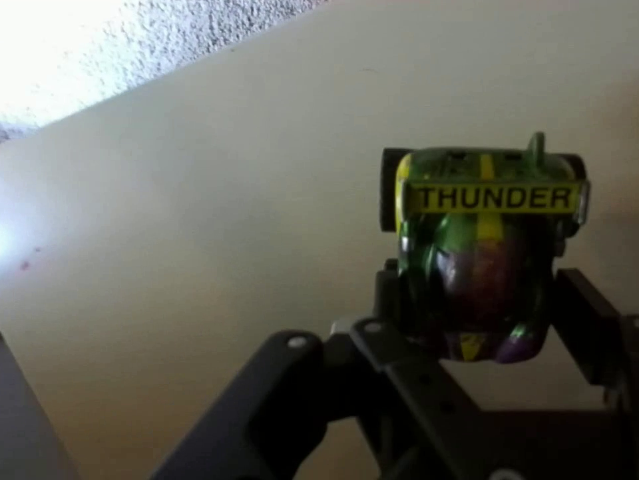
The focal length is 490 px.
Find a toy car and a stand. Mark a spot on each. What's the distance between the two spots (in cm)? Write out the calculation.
Toy car: at (487, 253), depth ≈ 13.3 cm
Stand: at (247, 167), depth ≈ 25.4 cm
Gap in the image plane ≈ 10.9 cm
Depth gap = 25.4 - 13.3 = 12.1 cm
Total distance = sqrt(gap in the image plane^2 + depth gap^2) = sqrt(10.9^2 + 12.1^2) = 16.3 cm
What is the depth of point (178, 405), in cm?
30.1
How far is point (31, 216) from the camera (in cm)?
27.7
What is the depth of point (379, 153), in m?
0.244
